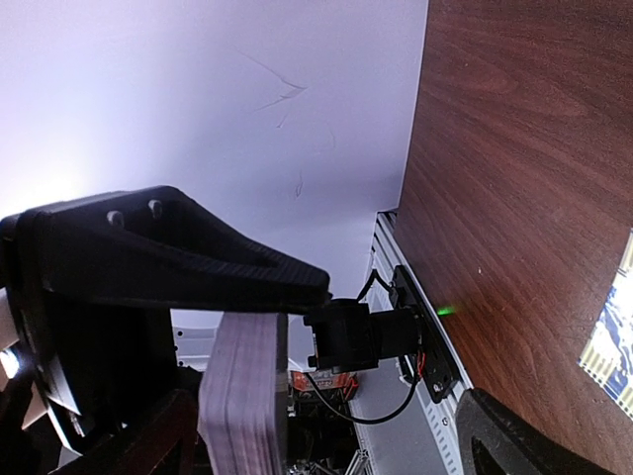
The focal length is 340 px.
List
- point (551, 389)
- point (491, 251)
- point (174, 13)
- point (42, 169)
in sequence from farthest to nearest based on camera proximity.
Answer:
point (42, 169) → point (174, 13) → point (491, 251) → point (551, 389)

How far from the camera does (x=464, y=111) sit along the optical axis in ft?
0.981

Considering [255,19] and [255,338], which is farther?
[255,19]

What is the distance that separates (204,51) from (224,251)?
38.1cm

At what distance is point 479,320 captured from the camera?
0.972 ft

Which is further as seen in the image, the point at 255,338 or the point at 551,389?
the point at 551,389

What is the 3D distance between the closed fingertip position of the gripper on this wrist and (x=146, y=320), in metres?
0.083

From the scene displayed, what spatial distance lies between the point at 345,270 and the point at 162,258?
1.897 ft

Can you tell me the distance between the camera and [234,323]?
76mm

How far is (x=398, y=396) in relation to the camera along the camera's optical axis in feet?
1.655

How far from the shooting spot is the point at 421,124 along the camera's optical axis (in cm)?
39.0

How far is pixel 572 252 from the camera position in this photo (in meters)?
0.183

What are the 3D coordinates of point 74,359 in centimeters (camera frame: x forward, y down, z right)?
(8.1, 3.9, -7.8)

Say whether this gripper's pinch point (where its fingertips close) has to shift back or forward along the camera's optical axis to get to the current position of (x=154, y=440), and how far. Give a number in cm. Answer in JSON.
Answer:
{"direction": "back", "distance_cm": 2.2}

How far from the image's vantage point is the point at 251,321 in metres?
0.078

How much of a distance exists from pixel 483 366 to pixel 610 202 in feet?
0.666

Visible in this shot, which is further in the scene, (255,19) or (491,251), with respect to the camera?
(255,19)

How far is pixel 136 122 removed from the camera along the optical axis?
414 mm

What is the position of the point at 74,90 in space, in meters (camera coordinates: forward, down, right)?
(0.362, -0.208, -0.355)

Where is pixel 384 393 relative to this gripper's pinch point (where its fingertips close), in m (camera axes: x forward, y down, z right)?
(0.479, 0.240, 0.115)

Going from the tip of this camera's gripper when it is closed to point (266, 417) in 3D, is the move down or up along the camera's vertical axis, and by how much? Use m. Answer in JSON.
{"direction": "up", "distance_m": 0.026}

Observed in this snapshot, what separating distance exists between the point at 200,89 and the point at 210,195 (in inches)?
6.60

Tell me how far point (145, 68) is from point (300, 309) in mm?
441

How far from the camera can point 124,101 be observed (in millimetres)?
392

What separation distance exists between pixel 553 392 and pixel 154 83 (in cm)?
55.1

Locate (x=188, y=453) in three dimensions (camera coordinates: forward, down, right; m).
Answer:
(0.090, 0.073, -0.044)

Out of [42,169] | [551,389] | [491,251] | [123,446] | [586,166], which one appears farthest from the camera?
[42,169]
